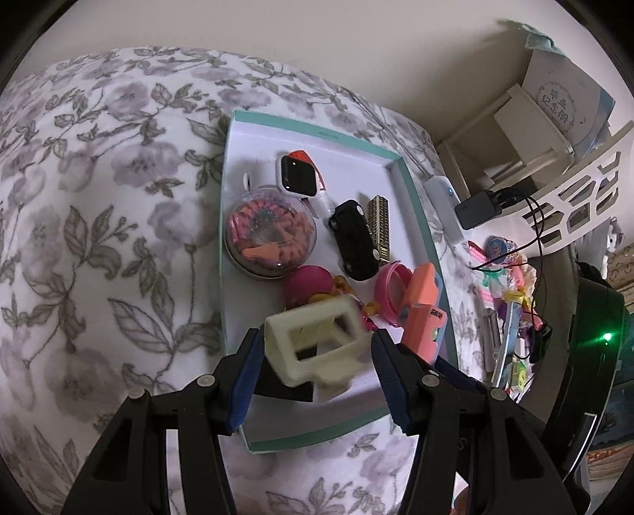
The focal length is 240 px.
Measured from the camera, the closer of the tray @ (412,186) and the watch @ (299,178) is the watch.
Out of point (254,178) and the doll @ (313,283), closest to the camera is the doll @ (313,283).
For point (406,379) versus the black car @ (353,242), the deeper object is the black car @ (353,242).
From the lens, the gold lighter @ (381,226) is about 24.0 cm away.
